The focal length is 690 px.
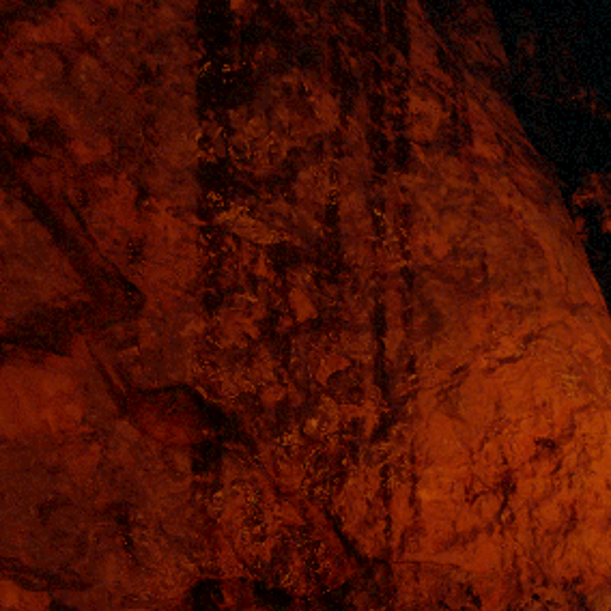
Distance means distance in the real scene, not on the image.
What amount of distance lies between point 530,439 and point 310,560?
763mm

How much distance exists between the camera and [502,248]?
239cm

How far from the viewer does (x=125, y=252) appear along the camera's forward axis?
5.93 ft

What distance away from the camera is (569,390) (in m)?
2.18

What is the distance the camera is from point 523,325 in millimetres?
2258

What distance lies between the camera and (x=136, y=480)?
1595 mm

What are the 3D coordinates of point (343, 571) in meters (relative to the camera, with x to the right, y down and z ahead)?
(0.10, 0.69, 1.71)

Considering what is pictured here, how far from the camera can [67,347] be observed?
1629mm

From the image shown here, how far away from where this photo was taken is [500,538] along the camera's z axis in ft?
6.17

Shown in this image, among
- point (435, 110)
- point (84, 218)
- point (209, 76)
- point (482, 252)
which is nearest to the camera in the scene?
point (84, 218)

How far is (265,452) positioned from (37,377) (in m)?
0.61

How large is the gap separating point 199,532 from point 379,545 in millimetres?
488

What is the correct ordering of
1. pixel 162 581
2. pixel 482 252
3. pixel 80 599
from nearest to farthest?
pixel 80 599 < pixel 162 581 < pixel 482 252

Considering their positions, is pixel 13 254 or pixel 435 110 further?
pixel 435 110

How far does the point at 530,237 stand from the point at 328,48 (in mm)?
884

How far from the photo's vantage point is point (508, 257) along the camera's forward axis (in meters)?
2.38

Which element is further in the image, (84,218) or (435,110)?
(435,110)

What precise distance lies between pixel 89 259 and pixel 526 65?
2.40m

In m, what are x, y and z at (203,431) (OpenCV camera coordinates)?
(-0.26, 0.32, 1.71)

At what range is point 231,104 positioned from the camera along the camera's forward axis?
209 centimetres

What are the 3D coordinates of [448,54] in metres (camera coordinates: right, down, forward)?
(0.51, -0.89, 2.93)

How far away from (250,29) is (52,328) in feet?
3.58

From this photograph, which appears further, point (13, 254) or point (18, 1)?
point (18, 1)
